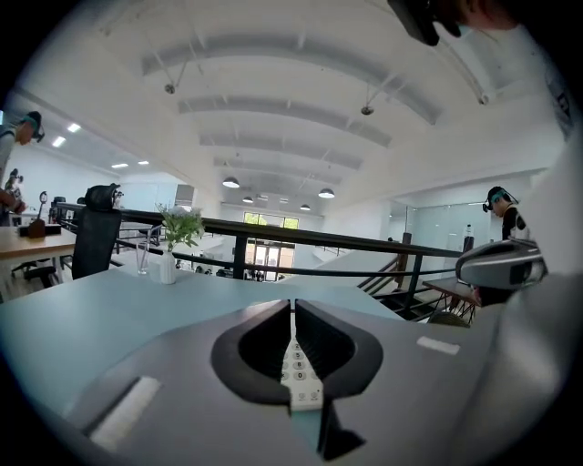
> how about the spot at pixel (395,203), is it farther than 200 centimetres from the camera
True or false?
True.
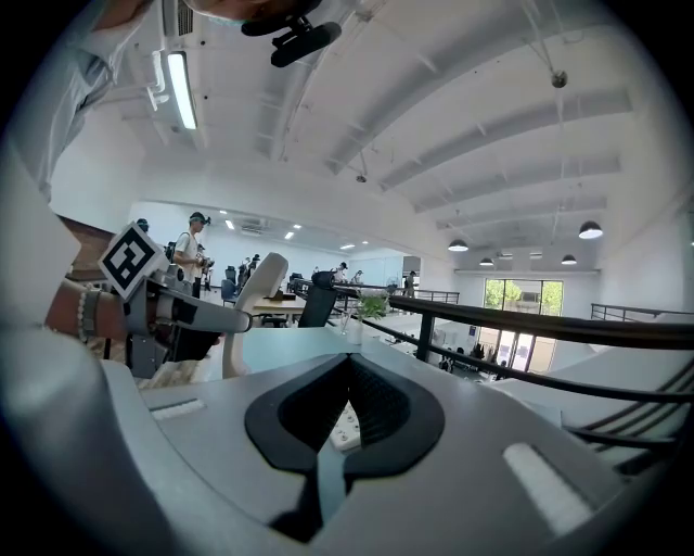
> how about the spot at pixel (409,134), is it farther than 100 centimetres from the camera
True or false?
True.
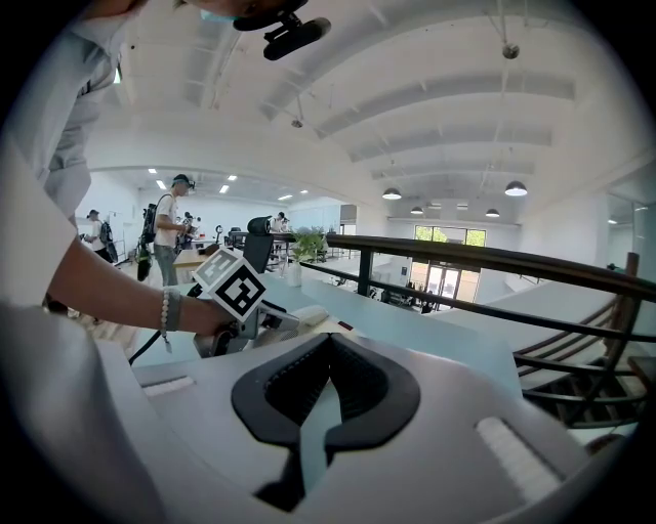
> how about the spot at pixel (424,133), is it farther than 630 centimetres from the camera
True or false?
False.
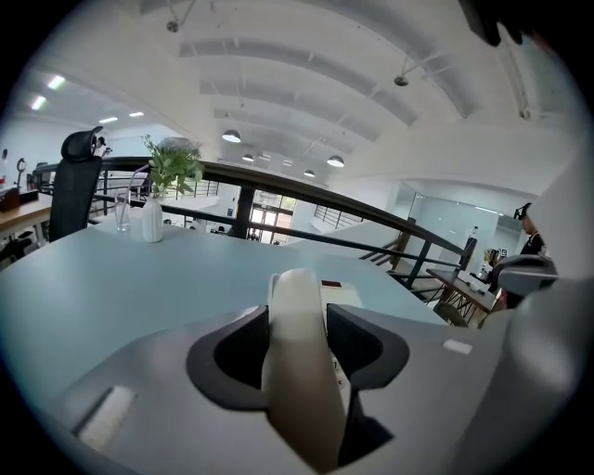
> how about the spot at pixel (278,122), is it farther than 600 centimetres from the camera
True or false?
False.
